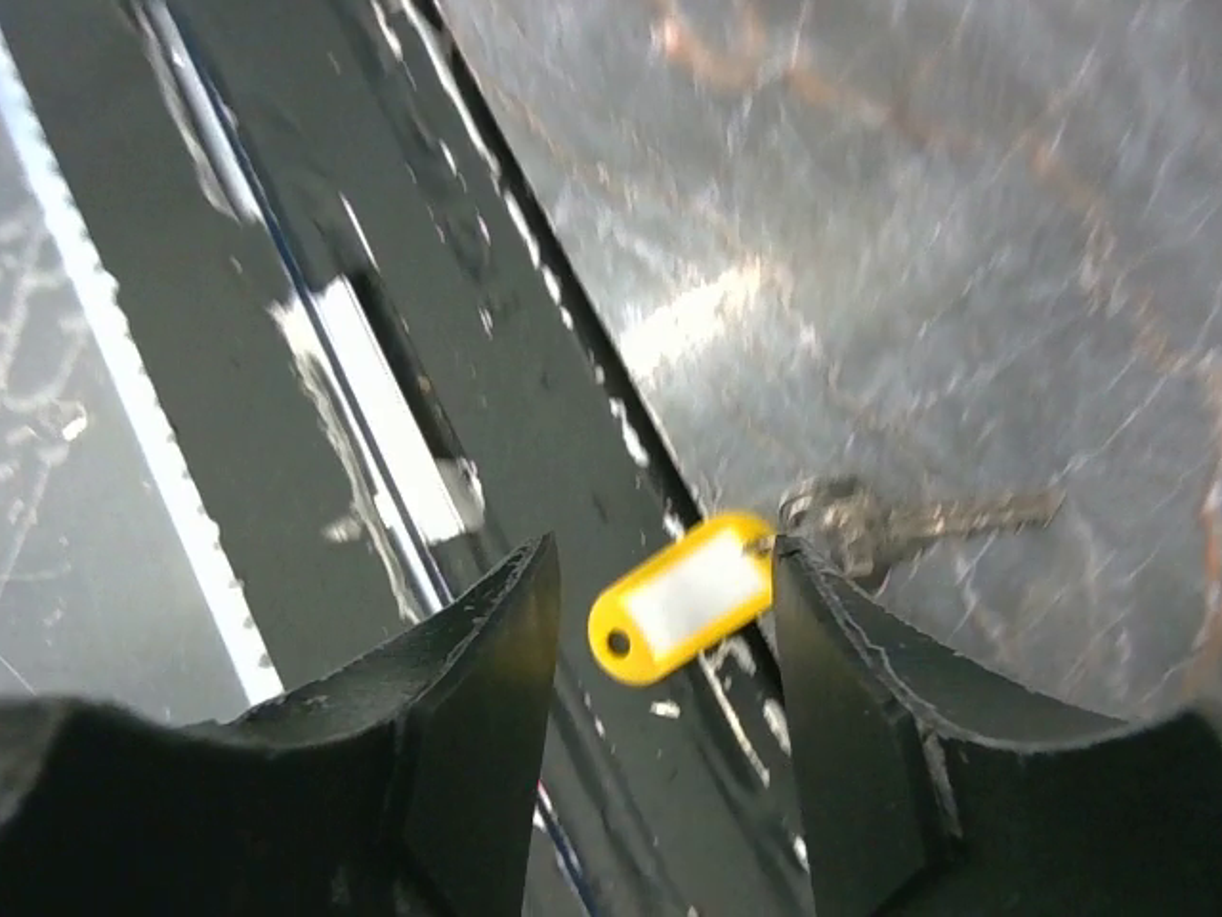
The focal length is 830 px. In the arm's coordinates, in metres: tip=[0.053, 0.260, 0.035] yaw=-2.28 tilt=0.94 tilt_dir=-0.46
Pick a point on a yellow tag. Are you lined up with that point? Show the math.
Yellow tag: pixel (697, 591)
Spot straight below the gripper: (704, 542)
Gap right in the picture: about -0.002 m
Gap up in the picture: about -0.010 m
Picture right, in the arm's axes = (cos(yaw), sin(yaw)) = (cos(-2.28), sin(-2.28)) = (-0.651, -0.759)
Picture up, in the arm's axes = (-sin(yaw), cos(yaw)) = (0.759, -0.651)
Move = gap right * picture right + gap up * picture up = -0.002 * (-0.651, -0.759) + (-0.010) * (0.759, -0.651) = (-0.006, 0.008) m
New position = tip + move = (0.053, 0.260) + (-0.006, 0.008) = (0.047, 0.268) m
Length of the move = sqrt((-0.006)^2 + 0.008^2) = 0.010 m
Lined up (within 0.02 m)? 0.010 < 0.02, so yes
